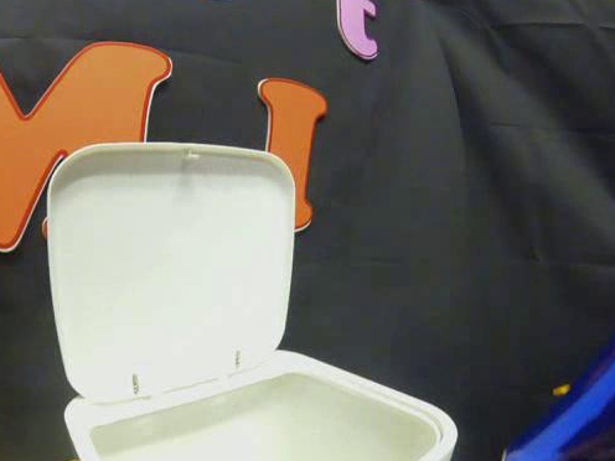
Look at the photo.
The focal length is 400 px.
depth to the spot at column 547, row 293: 69 centimeters.
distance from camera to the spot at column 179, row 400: 25 centimeters.
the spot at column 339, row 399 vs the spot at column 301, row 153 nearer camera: The spot at column 339, row 399.
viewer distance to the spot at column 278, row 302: 32 centimeters.
